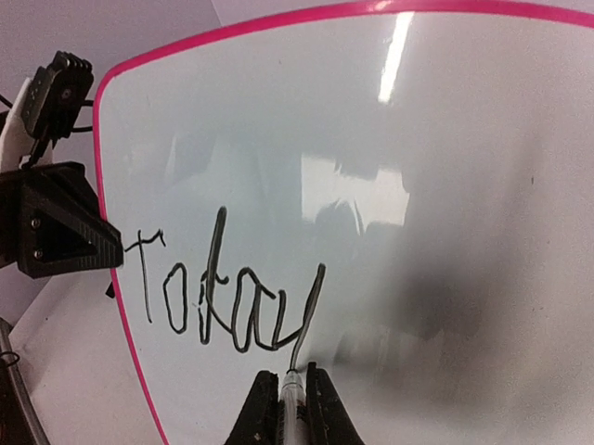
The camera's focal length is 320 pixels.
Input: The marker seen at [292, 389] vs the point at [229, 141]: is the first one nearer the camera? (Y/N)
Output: Y
